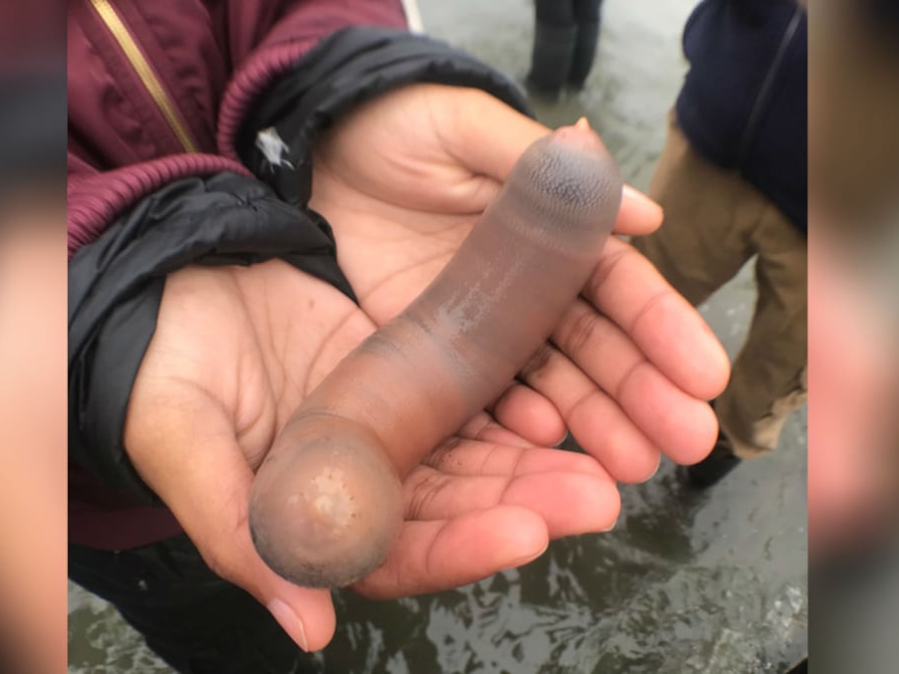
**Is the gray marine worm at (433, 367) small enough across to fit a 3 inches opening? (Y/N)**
Y.

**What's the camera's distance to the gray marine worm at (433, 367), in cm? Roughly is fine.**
30 centimetres.

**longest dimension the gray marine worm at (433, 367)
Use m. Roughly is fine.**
0.17 metres.

